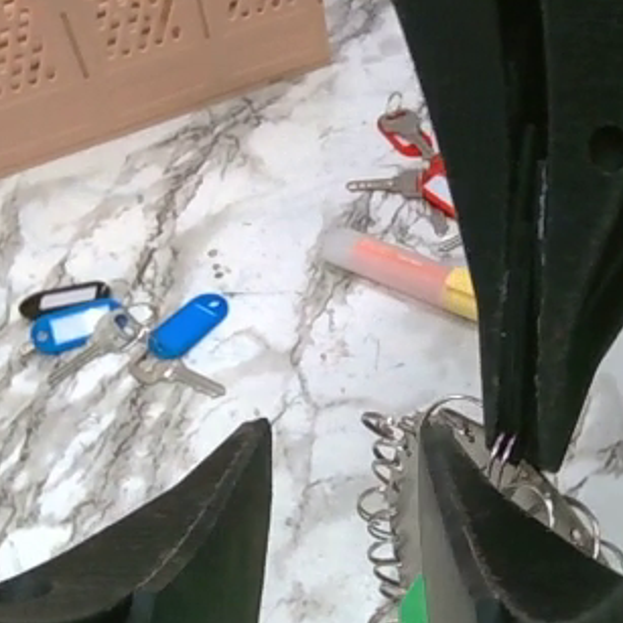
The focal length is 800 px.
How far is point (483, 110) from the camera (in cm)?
15.1
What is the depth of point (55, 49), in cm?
47.0
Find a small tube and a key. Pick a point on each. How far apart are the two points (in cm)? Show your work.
Small tube: at (443, 285), depth ~ 40.0 cm
Key: at (118, 331), depth ~ 41.0 cm
Gap in the image plane ~ 16.8 cm
Depth gap = 41.0 - 40.0 = 1.0 cm
Total distance = sqrt(gap in the image plane**2 + depth gap**2) = sqrt(16.8**2 + 1.0**2) = 16.8 cm
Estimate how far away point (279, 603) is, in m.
0.31
